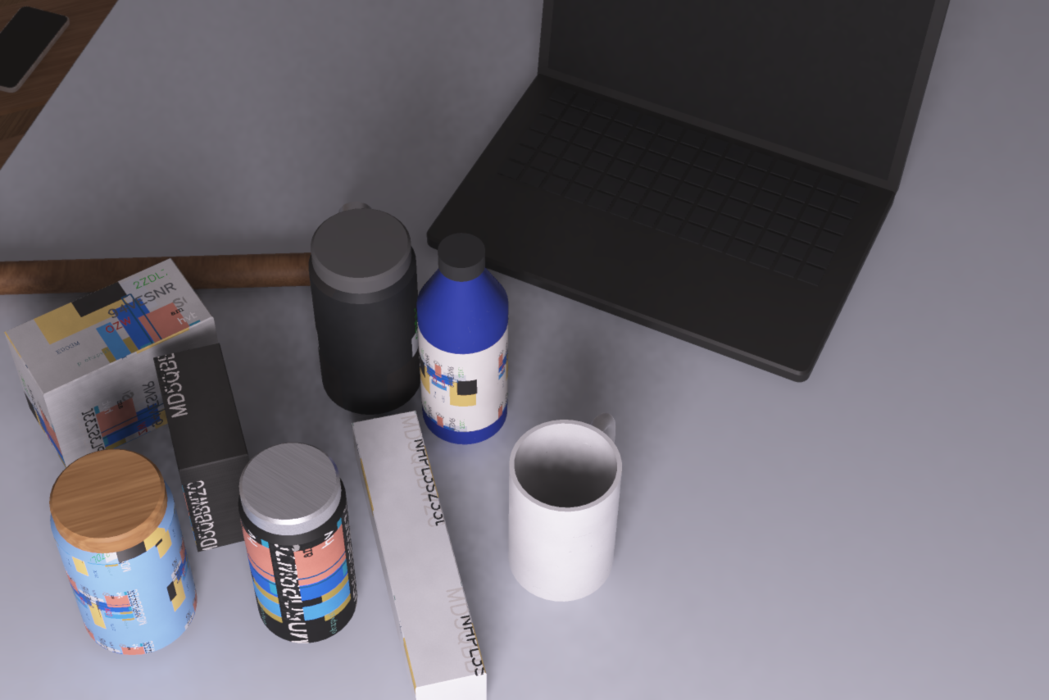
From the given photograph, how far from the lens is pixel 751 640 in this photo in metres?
1.140

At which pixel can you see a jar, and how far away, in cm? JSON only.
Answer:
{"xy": [365, 310], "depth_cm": 115.6}

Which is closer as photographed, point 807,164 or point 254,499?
point 254,499

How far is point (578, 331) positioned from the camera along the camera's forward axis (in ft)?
4.267

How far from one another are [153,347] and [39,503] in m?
0.134

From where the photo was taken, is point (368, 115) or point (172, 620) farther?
point (368, 115)

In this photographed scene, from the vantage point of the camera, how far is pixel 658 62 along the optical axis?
139.8 cm

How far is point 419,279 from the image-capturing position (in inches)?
52.37

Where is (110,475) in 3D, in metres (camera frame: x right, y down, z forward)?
(-0.245, 0.074, 1.055)

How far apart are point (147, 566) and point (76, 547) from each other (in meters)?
0.043

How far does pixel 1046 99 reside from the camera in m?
1.463

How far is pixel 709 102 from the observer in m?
1.401

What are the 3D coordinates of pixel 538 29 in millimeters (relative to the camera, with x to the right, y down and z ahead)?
(12, -271, 1510)

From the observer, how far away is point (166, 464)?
4.007 ft

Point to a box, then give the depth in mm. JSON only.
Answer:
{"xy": [205, 441], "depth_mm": 1119}

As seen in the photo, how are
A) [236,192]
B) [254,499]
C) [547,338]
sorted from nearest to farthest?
[254,499] → [547,338] → [236,192]

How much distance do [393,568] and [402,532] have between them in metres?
0.028

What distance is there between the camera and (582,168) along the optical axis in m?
1.389

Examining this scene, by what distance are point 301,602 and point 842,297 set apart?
1.544 feet
